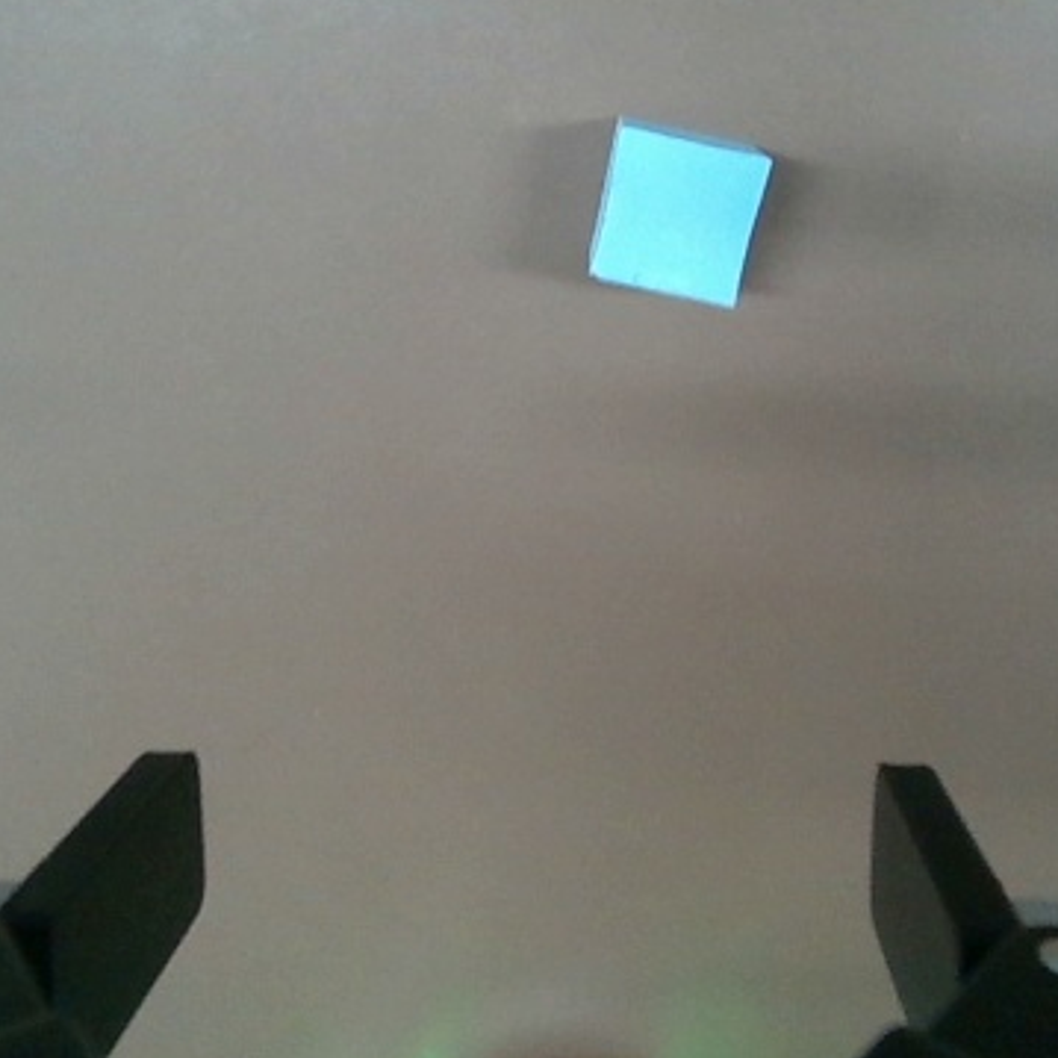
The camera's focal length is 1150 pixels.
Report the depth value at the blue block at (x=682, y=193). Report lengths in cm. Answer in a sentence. Relative to the camera, the blue block at (x=682, y=193) sits at a depth of 43.9 centimetres.
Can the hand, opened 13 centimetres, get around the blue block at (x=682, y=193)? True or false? true
